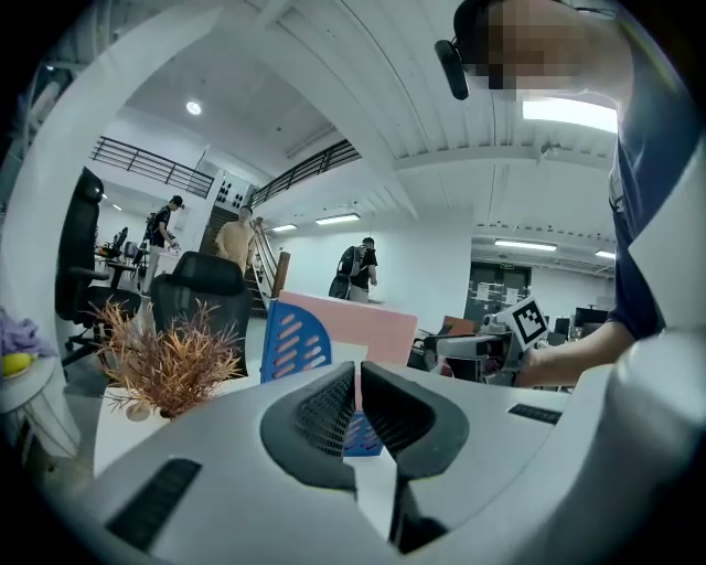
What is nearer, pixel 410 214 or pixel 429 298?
pixel 429 298

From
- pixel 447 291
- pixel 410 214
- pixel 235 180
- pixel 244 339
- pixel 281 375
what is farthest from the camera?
pixel 235 180

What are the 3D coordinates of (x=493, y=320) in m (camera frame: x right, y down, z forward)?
(0.248, 0.071, 0.241)

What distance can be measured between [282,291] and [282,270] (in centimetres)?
292.5

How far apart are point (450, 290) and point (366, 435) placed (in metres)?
2.594

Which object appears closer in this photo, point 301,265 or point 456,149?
point 456,149

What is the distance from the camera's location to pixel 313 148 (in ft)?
16.046

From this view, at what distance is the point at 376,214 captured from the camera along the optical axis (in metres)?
3.404

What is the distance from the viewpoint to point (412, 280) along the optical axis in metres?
2.766

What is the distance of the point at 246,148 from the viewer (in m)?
4.626

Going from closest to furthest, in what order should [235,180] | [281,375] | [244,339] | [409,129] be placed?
1. [281,375]
2. [244,339]
3. [409,129]
4. [235,180]

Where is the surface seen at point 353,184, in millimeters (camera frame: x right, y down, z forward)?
(-9, -1505, 2391)

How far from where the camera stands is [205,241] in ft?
6.163

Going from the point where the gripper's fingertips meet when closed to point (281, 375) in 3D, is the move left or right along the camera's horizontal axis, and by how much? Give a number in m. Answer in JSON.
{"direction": "left", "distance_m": 0.130}

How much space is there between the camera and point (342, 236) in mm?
3824

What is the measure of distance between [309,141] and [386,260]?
18.610ft

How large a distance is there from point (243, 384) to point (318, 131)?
6.946 metres

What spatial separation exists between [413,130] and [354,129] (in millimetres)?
632

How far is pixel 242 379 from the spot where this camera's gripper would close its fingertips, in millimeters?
565

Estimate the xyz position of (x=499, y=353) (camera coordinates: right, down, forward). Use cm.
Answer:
(22.9, 11.6, 20.1)

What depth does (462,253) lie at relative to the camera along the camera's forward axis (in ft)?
7.780

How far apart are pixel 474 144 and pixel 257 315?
4116 millimetres

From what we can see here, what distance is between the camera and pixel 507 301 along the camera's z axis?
3662mm

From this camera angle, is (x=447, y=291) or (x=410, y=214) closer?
(x=447, y=291)

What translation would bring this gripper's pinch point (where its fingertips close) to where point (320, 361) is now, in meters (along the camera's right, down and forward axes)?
(-0.064, 0.080, 0.146)

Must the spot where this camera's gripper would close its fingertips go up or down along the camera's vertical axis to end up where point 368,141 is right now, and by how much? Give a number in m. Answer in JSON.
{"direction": "up", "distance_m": 1.550}

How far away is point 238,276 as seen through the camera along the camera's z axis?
75.6cm
